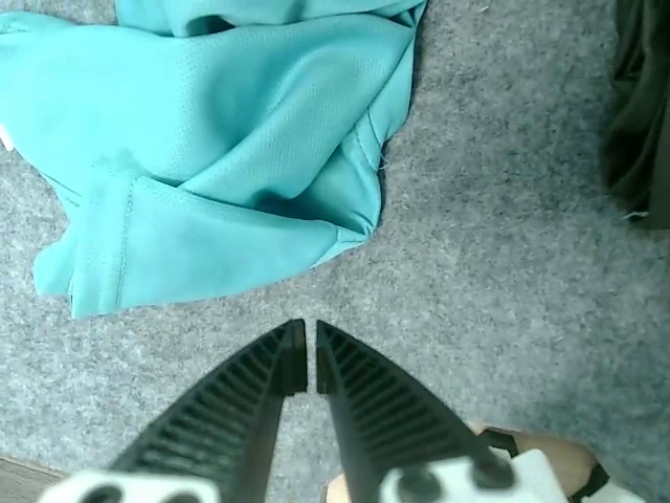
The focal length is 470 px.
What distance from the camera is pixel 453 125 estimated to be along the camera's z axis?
18.2 centimetres

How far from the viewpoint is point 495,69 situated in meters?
0.178

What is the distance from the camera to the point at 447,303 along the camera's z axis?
7.89 inches

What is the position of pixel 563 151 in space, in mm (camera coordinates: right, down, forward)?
(91, -36, 183)

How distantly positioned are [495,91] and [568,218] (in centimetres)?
5.7

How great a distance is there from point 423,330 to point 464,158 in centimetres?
7.4

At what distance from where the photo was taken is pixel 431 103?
0.594ft

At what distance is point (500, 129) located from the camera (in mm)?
182

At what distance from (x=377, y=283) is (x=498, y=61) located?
0.097m

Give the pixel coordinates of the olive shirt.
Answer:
(641,105)

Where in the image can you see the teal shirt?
[208,157]

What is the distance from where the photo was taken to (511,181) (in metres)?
0.185

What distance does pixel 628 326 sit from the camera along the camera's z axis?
19.8cm

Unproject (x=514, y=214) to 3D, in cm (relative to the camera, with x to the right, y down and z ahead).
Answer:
(7.4, -1.3, 18.7)

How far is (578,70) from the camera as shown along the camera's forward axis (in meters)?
0.177

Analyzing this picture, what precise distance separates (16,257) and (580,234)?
0.237m
